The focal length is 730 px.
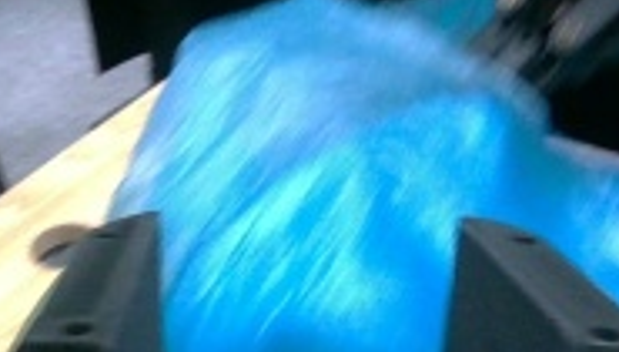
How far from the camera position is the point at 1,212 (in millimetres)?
532

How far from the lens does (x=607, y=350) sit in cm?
7.3

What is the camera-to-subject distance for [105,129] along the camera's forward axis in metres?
0.63

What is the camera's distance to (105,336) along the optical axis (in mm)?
71

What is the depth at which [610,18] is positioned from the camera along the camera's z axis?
0.21 metres

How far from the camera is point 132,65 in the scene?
77.80 inches

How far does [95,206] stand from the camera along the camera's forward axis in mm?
542

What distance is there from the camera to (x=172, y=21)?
1.57 m
